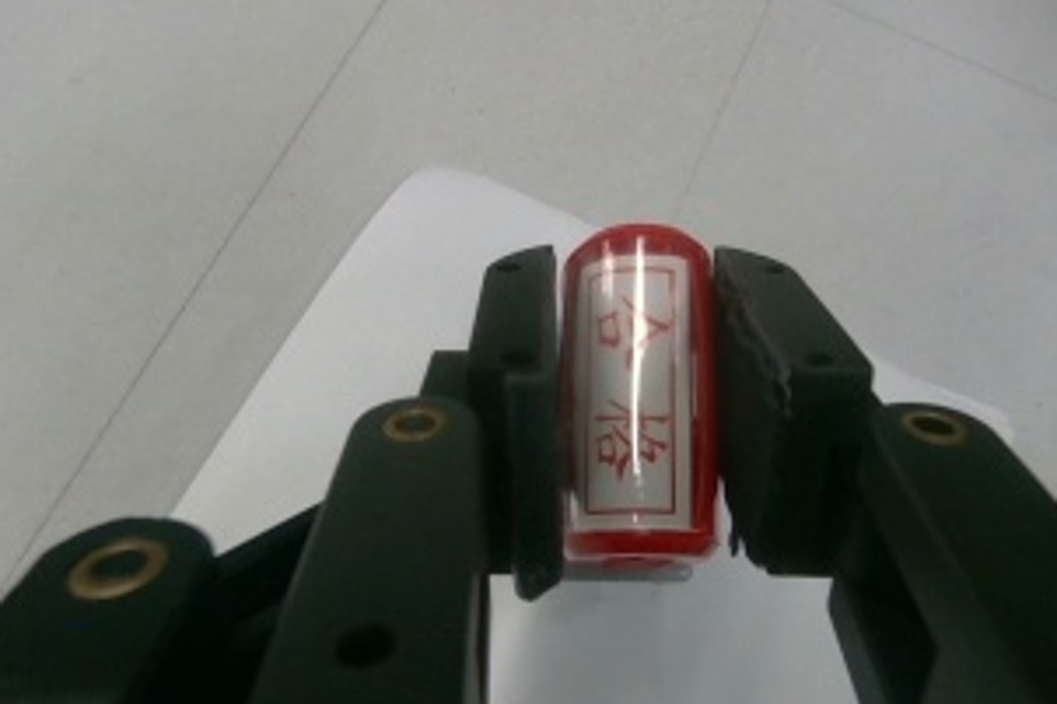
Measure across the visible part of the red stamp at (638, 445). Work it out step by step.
Actual size ~ 4.9 cm
Edges: (638, 225), (638, 572)
Apparent size = 572 - 225 = 347 px
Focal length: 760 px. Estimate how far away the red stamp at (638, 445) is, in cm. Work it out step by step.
Depth = focal length * actual size / apparent size = 760 * 4.9 / 347 = 10.7 cm
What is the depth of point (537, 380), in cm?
8.5
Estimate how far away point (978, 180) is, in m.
0.198
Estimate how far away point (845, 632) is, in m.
0.084
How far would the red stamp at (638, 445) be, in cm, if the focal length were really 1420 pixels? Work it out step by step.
Depth = focal length * actual size / apparent size = 1420 * 4.9 / 347 = 20.1 cm
